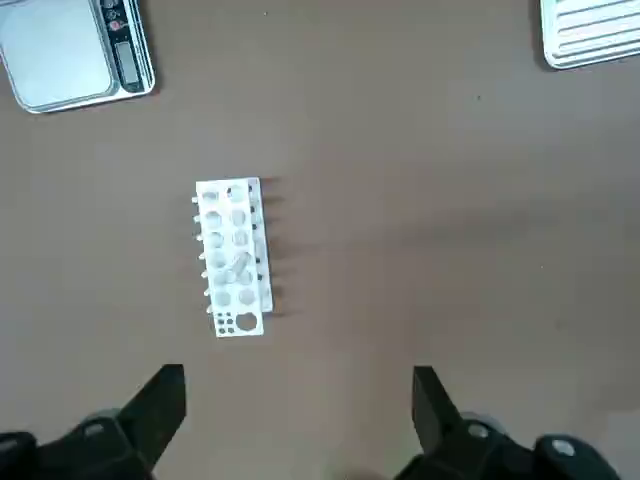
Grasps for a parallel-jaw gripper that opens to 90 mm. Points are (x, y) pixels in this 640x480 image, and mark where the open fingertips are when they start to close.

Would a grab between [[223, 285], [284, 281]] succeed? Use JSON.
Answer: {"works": false, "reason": "finger_hits_object"}

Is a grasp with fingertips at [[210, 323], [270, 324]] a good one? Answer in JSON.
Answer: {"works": false, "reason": "off_balance"}

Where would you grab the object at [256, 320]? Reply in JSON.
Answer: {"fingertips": [[202, 267], [262, 256]]}

